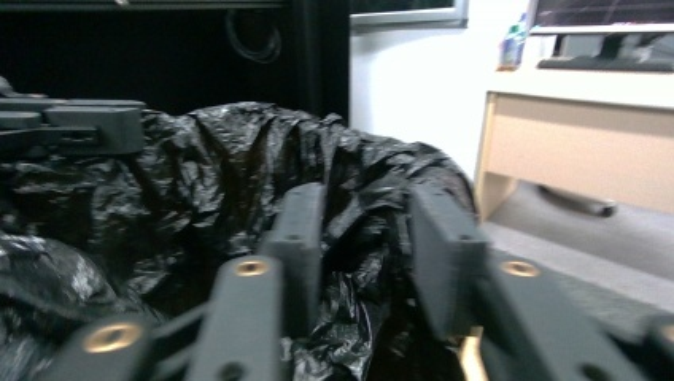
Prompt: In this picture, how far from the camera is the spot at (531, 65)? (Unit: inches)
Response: 56.0 in

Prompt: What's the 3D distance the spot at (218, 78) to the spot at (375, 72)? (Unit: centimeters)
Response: 73.7 cm

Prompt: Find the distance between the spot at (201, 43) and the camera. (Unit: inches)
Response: 51.1 in

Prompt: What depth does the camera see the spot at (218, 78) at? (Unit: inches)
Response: 55.4 in

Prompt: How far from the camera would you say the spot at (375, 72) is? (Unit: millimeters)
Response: 1681 mm

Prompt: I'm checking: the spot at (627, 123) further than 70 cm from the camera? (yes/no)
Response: Yes

